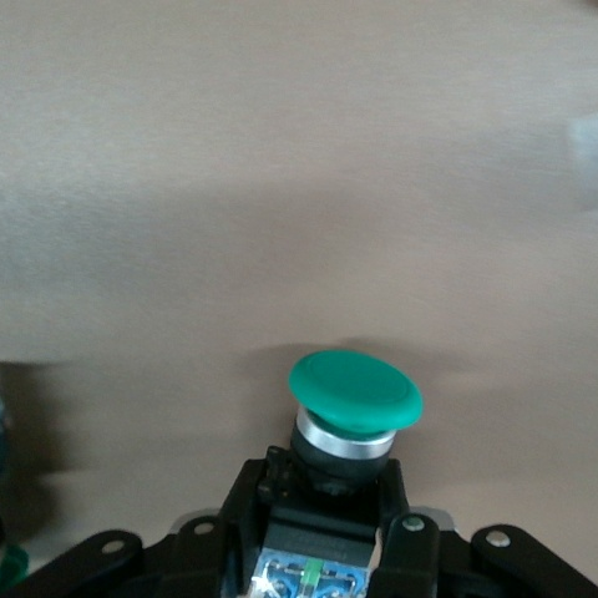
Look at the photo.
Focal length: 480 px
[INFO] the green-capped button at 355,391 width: 4 centimetres
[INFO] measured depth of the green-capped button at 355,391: 14 centimetres
